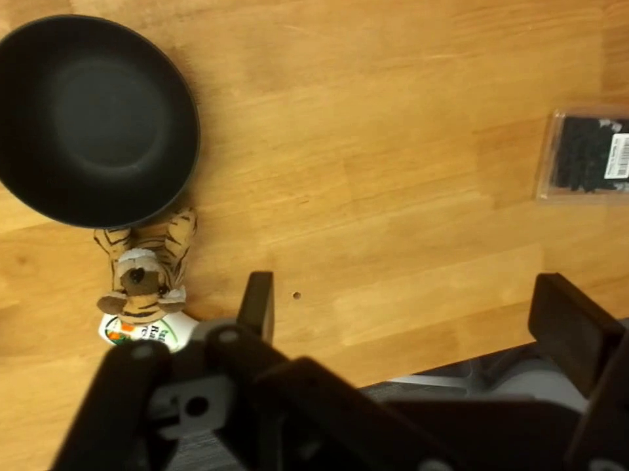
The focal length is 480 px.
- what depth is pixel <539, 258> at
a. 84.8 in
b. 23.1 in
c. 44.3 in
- b
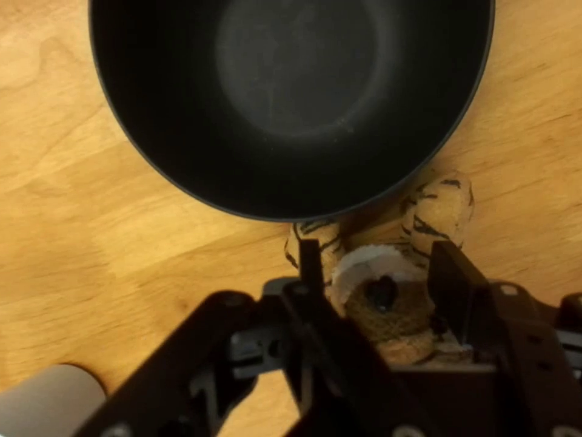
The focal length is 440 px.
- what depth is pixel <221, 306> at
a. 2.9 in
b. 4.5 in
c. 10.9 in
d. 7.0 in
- b
